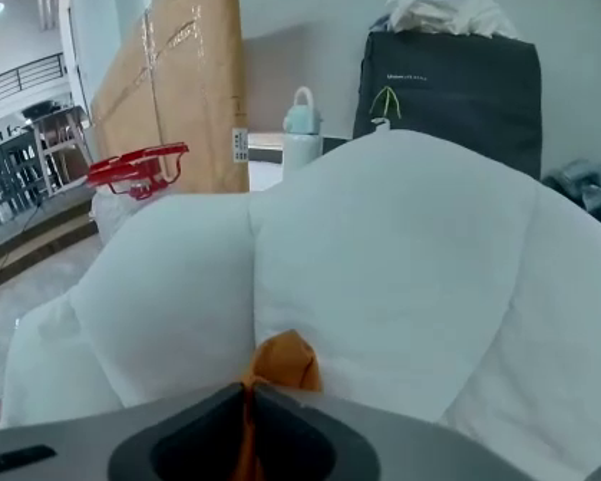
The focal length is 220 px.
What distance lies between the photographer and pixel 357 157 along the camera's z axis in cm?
18.6

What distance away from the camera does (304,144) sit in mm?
429

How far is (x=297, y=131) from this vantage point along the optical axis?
0.42 metres

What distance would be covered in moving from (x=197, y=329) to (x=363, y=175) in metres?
0.20

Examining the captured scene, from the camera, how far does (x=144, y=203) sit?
0.30 metres

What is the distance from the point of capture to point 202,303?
17.6 cm

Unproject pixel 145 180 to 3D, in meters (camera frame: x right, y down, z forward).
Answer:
(-0.240, -0.107, 0.292)

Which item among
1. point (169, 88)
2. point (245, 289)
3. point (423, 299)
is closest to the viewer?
point (423, 299)

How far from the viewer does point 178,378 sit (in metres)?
0.15

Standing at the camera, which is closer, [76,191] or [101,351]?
[101,351]

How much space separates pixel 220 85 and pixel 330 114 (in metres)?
0.28

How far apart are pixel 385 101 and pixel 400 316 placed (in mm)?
357

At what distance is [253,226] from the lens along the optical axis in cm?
20.4

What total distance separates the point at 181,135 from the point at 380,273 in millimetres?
625

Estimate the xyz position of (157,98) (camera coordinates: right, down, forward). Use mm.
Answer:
(-417, -474, 545)

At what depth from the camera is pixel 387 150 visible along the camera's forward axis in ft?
0.58

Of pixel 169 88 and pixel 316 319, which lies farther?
pixel 169 88
